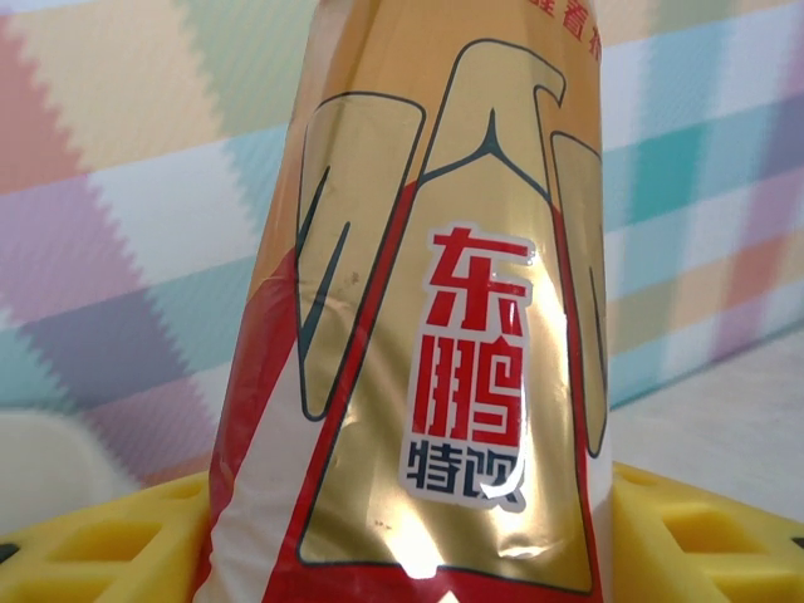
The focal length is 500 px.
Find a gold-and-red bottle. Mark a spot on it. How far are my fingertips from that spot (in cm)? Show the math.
Where the fingertips would meet: pixel (399, 489), depth ≈ 9.3 cm
Gold-and-red bottle: pixel (411, 455), depth ≈ 6.3 cm
Ahead = object depth - fingertip depth = 6.3 - 9.3 = -3.0 cm
Right of the fingertips ≈ 0.1 cm
Down from the fingertips ≈ -1.6 cm
Distance = √(ahead² + right² + down²) = √((-3.0)² + 0.1² + (-1.6)²) = 3.4 cm
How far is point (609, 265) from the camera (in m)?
0.522
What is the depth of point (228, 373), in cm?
42.1
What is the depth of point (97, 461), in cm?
28.3
